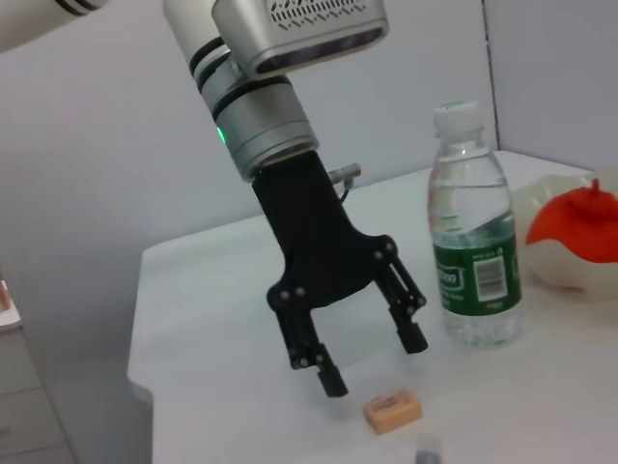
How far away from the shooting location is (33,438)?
1.244 meters

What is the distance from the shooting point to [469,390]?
0.391 m

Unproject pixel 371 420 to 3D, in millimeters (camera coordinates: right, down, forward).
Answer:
(35, 119, 373)

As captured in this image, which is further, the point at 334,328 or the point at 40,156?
the point at 40,156

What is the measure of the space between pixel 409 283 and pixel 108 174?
1.999ft

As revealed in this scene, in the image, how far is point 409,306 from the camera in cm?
38.9

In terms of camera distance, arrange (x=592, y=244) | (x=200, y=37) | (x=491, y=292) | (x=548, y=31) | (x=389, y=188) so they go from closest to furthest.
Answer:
(x=200, y=37), (x=491, y=292), (x=592, y=244), (x=548, y=31), (x=389, y=188)

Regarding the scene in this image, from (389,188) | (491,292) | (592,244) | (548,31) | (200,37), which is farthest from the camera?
(389,188)

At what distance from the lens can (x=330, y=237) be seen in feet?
1.173

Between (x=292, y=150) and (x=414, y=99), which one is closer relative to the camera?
(x=292, y=150)

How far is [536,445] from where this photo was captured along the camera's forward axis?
331 mm

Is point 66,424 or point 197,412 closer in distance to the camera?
point 197,412

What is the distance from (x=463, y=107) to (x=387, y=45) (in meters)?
0.557

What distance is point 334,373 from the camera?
0.363m

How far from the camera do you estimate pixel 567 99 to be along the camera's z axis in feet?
2.584

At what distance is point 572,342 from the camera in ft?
1.371

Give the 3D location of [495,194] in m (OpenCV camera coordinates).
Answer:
(0.123, -0.026, 0.401)

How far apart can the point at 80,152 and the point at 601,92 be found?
0.697m

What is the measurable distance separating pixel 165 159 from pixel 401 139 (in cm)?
37.5

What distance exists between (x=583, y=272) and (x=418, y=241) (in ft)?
0.813

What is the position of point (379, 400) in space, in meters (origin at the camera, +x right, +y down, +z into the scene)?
(0.042, 0.109, 0.382)

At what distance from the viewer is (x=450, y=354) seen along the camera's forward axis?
436 millimetres

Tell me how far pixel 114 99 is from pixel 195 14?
0.536 meters
